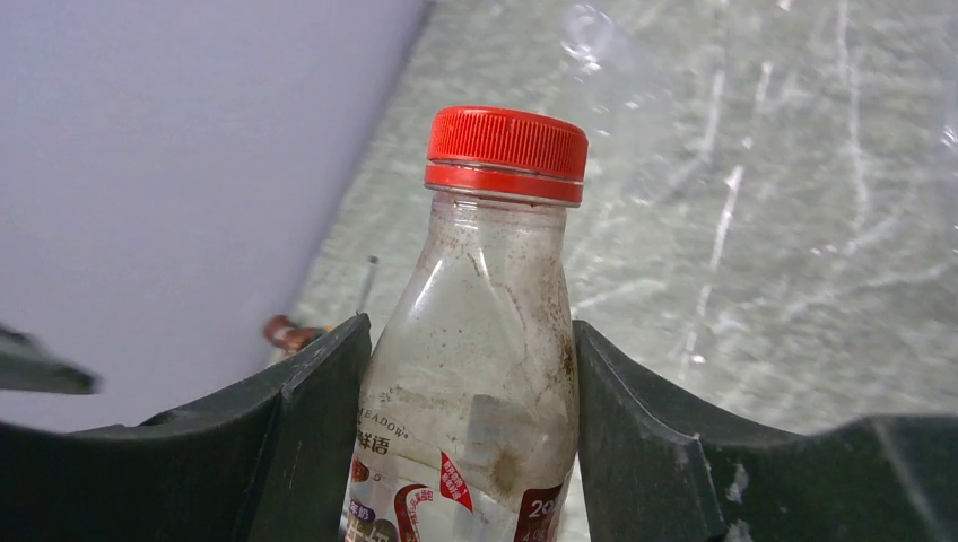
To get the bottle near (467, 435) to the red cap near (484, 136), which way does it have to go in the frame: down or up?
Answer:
up
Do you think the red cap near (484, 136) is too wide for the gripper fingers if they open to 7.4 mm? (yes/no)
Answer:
yes
